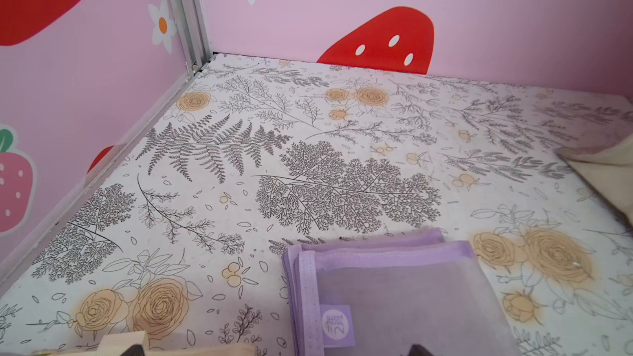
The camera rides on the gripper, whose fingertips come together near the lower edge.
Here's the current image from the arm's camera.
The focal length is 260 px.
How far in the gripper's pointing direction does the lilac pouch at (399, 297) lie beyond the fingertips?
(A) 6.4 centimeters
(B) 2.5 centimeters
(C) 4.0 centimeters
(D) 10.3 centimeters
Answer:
(A) 6.4 centimeters
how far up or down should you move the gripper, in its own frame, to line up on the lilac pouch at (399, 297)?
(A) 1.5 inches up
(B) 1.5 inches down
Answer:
(B) 1.5 inches down
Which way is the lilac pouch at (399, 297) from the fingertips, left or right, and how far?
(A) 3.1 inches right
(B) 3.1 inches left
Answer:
(A) 3.1 inches right
